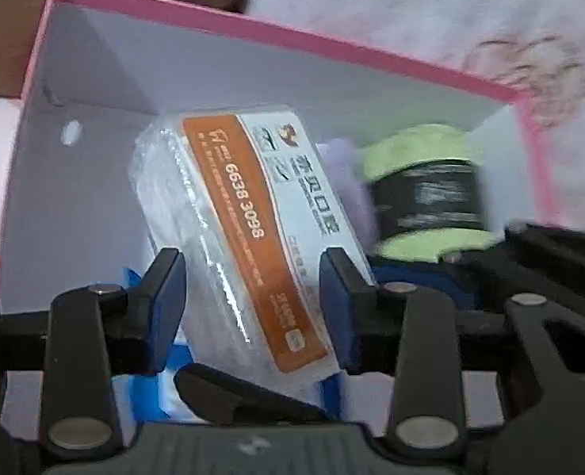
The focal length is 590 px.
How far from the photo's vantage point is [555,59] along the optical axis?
347 millimetres

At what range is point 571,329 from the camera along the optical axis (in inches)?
3.49

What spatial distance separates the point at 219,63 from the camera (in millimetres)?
301

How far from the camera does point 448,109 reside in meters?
0.353

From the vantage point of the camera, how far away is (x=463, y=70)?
0.352 m

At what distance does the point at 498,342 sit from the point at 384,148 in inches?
11.04

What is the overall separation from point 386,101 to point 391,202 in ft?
0.196

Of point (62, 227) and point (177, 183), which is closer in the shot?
point (177, 183)

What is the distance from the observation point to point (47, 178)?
0.311 m

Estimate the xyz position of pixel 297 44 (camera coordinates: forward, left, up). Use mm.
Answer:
(288, -3, 97)

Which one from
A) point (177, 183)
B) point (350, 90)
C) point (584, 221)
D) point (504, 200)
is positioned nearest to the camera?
point (177, 183)

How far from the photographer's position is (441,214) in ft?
1.082

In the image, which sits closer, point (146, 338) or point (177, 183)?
point (146, 338)

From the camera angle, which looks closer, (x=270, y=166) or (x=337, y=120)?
(x=270, y=166)

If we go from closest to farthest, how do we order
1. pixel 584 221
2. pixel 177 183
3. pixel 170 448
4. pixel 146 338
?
pixel 170 448, pixel 146 338, pixel 177 183, pixel 584 221

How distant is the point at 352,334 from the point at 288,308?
0.169 ft

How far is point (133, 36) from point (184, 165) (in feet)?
0.488

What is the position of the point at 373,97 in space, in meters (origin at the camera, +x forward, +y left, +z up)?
(0.337, -0.048, 0.081)

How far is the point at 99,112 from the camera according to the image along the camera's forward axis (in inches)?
13.17

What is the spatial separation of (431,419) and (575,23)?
13.39 inches

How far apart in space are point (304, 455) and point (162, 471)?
16mm

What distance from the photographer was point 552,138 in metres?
0.388

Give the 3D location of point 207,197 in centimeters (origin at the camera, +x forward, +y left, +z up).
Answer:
(15.7, 2.3, 1.1)
